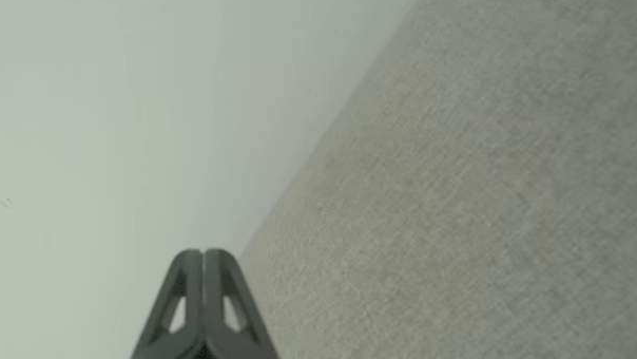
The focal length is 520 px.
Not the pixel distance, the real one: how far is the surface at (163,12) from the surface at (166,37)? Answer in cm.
2.7 centimeters
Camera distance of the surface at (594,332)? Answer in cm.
17.6 centimeters
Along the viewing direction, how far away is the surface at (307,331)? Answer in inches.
12.0 inches
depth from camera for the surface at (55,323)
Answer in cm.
72.2 centimeters
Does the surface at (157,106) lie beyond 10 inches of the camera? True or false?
True
